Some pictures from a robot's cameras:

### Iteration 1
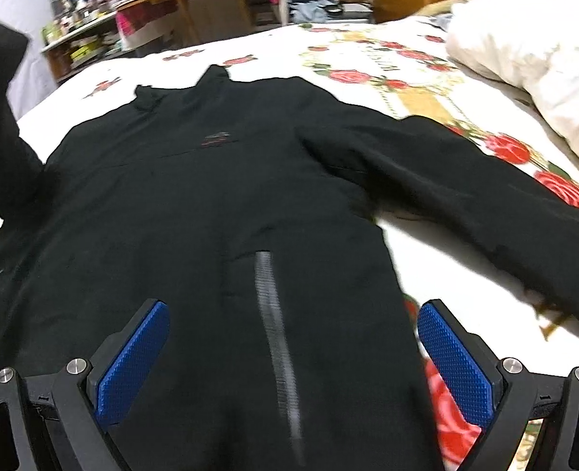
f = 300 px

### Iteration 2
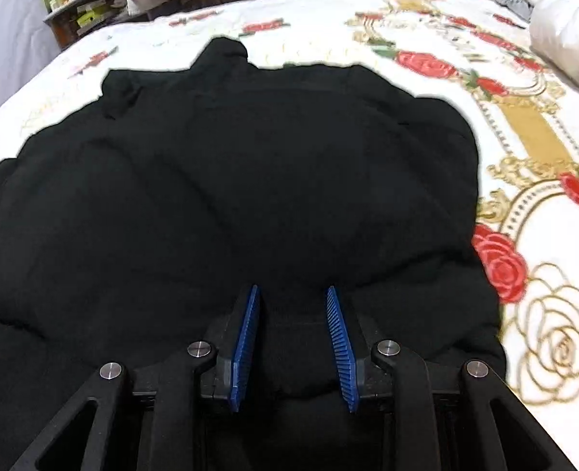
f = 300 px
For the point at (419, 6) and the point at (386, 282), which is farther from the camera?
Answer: The point at (419, 6).
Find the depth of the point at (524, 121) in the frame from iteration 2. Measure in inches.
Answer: Approx. 9.9 inches.
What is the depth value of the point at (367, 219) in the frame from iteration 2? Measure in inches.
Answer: Approx. 4.6 inches.
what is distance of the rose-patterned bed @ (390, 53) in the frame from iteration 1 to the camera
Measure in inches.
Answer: Approx. 25.9 inches.
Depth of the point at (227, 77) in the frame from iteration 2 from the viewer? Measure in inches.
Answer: Approx. 9.7 inches.
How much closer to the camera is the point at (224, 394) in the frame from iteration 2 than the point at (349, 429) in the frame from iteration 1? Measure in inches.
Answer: 3.0 inches.
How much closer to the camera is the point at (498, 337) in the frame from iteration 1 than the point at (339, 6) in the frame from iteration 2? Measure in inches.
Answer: 15.3 inches.
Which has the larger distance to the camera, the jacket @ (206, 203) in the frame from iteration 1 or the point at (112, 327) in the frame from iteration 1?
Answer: The jacket @ (206, 203) in the frame from iteration 1.
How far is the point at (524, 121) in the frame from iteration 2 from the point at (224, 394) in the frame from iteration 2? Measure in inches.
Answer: Approx. 15.2 inches.
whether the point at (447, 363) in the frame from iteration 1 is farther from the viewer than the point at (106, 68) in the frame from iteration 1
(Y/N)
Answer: N.
